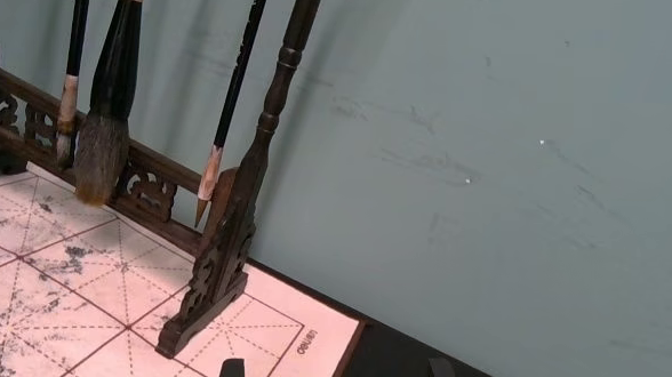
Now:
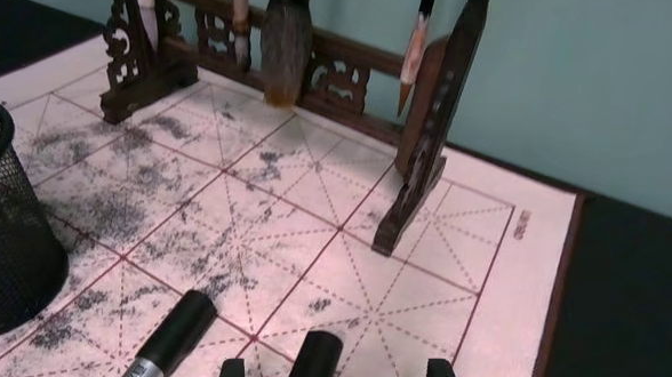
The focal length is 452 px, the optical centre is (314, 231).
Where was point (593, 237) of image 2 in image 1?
[365, 357]
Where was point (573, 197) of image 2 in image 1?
[356, 322]
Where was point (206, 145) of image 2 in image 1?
[9, 231]
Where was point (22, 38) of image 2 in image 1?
out of view
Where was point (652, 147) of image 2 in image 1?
[415, 287]
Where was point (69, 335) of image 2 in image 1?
out of view
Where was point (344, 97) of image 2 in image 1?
[154, 205]
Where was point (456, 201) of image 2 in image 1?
[252, 315]
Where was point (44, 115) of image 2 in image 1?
out of view
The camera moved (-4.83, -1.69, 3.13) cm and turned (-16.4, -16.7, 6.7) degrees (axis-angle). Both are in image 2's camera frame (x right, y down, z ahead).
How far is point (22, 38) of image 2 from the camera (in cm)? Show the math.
Same point in image 1: out of view, so can't triangulate
Depth by eye ≈ 47.6 cm
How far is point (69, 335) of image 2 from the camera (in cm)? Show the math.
Same point in image 1: out of view, so can't triangulate
Depth by eye ≈ 24.3 cm
